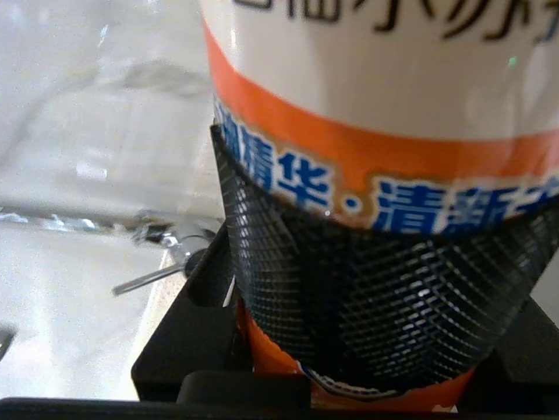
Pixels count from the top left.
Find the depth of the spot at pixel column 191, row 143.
That's 51.1cm.

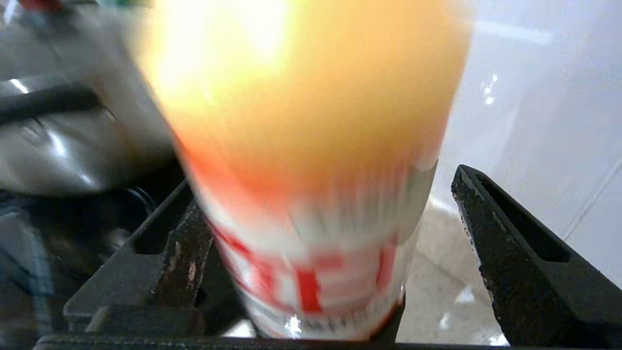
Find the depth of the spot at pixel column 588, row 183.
That's 16.8cm.

